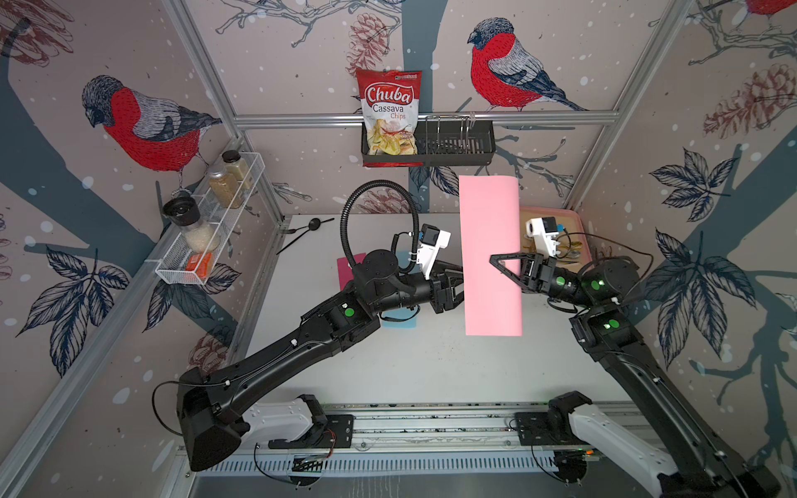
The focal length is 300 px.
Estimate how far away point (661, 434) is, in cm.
43.6
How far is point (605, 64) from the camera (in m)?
0.86
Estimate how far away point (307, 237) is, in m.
1.18
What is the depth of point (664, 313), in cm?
81.3
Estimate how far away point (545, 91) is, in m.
0.93
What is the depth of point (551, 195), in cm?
123.6
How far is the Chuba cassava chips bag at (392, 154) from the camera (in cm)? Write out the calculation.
Physical size ≈ 15.0 cm
Opposite edges: (367, 154), (417, 155)
Size in the image = √((417 - 367)² + (155 - 154)²) = 50 px
Distance = focal length · physical size / size in the image = 300 · 15.0 / 50 = 90.0 cm
